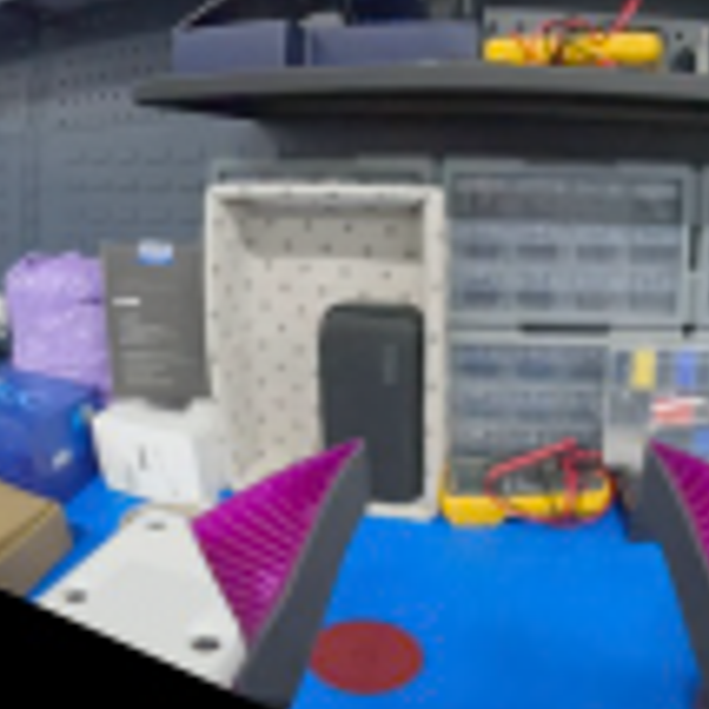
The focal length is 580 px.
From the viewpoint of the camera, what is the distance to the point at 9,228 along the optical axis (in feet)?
3.379

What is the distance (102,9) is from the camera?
0.840m

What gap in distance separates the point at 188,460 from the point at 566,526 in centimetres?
40.2

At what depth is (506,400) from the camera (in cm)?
64.8

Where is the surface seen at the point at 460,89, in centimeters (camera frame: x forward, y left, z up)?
(46.5, -8.8, 23.2)

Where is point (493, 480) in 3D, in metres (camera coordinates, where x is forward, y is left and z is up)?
(0.599, -0.140, -0.138)

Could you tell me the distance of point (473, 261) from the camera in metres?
0.615

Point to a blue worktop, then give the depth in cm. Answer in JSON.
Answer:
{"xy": [520, 626], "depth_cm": 43.3}

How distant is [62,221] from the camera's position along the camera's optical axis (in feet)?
3.193

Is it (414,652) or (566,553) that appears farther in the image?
(566,553)

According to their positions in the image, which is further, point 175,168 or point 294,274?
point 175,168

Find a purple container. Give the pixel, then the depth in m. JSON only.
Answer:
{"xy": [56, 321], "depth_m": 0.706}

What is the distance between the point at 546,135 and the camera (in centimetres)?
69.0

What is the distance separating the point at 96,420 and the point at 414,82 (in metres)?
0.510

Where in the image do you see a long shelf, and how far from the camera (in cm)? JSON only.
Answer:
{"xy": [586, 82], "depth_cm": 41.0}

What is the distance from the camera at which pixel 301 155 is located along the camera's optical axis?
798 millimetres

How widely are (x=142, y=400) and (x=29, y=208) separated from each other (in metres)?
0.585

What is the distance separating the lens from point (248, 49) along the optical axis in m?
0.540

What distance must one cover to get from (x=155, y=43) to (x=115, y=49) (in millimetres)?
95

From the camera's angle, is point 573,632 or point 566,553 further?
point 566,553
